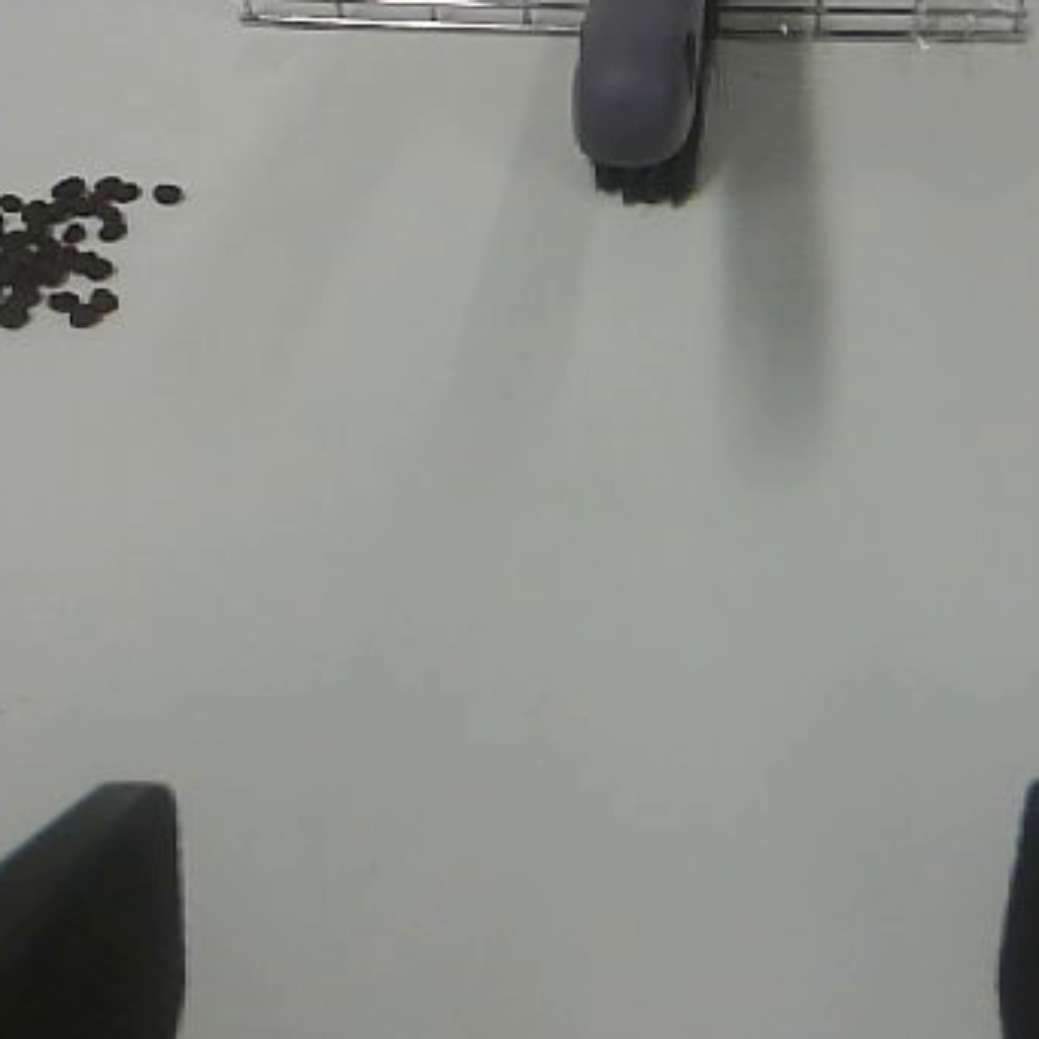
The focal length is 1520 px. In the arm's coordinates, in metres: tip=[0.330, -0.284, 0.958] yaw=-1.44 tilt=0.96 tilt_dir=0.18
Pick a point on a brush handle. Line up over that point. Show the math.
Brush handle: pixel (639, 62)
Going straight down, the gripper lands: below the image
Offset right in the image: about 0.007 m
Offset up in the image: about 0.233 m
Image right, in the arm's axes = (cos(yaw), sin(yaw)) = (cos(-1.44), sin(-1.44)) = (0.130, -0.991)
Image up, in the arm's axes = (-sin(yaw), cos(yaw)) = (0.991, 0.130)
Move = offset right * image right + offset up * image up = 0.007 * (0.130, -0.991) + 0.233 * (0.991, 0.130) = (0.232, 0.023) m
New position = tip + move = (0.330, -0.284) + (0.232, 0.023) = (0.562, -0.261) m
Distance to move = sqrt(0.232^2 + 0.023^2) = 0.233 m
Lined up already (within 0.02 m)? 0.233 >= 0.02, so no
